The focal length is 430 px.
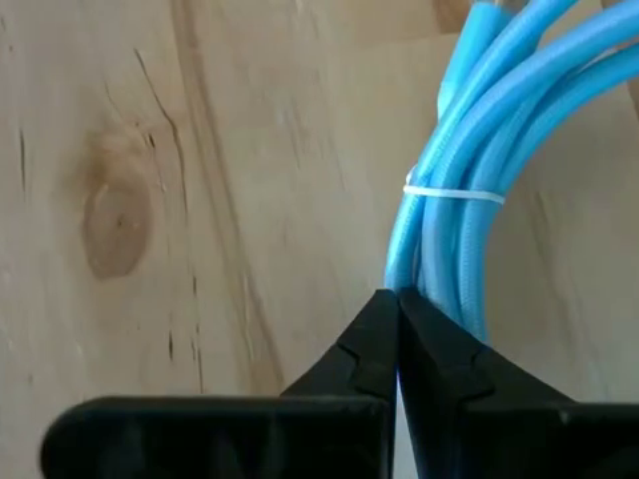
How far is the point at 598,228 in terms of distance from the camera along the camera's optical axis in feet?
0.345

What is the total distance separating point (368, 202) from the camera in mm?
105

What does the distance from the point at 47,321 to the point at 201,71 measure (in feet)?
0.221

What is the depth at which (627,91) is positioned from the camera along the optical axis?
111 millimetres

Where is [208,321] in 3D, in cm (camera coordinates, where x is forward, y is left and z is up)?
(10.1, 2.5, -1.9)

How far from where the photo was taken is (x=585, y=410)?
0.033 metres

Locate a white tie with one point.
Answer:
(453,194)

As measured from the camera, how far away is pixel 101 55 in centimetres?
10.8

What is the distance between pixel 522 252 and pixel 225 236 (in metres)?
0.071

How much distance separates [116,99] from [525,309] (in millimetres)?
110

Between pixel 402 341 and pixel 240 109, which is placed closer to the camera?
pixel 402 341

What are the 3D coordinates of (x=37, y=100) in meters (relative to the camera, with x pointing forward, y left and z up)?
(0.106, 0.065, 0.032)

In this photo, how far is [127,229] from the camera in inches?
4.04

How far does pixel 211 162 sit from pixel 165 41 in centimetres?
3.3

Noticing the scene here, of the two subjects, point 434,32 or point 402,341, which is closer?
point 402,341

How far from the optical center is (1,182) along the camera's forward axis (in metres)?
0.103

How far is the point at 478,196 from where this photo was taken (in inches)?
3.52
